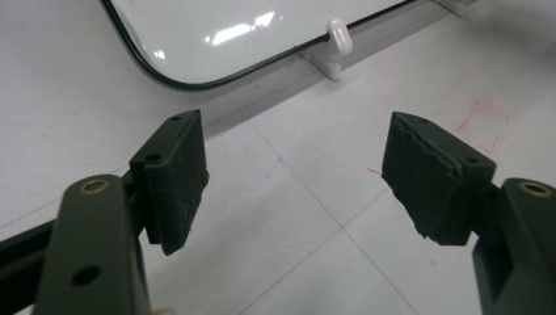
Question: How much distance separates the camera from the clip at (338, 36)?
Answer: Around 17.6 cm

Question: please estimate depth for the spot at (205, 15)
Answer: Around 14.1 cm

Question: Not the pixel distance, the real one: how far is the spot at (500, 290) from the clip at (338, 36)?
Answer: Around 15.5 cm

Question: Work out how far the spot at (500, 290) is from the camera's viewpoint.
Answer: Around 6.1 cm

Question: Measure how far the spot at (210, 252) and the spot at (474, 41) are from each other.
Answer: Around 27.9 cm

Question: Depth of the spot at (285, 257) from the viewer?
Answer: Around 13.3 cm

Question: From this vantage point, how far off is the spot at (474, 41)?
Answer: Around 25.1 cm

